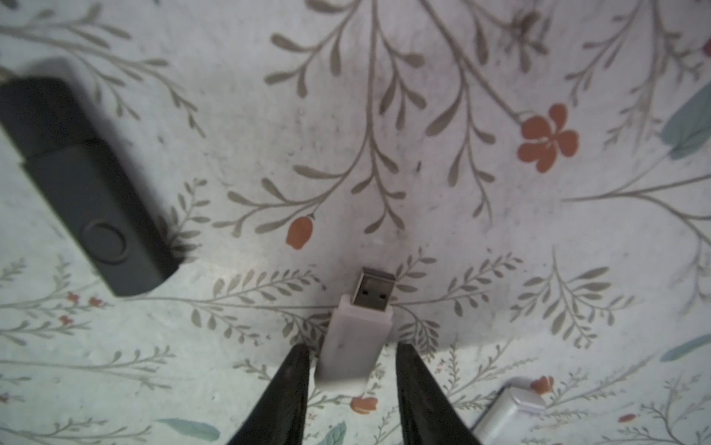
The real-world distance between the spot at pixel <641, 360> and the spot at pixel <324, 183> is approximately 16.0 centimetres.
The real-world distance between the spot at pixel <569, 149> and the spot at pixel <491, 419> is approximately 11.0 centimetres.
The real-world distance between the spot at pixel <240, 268> and the spot at pixel <285, 80> is approximately 5.5 centimetres.
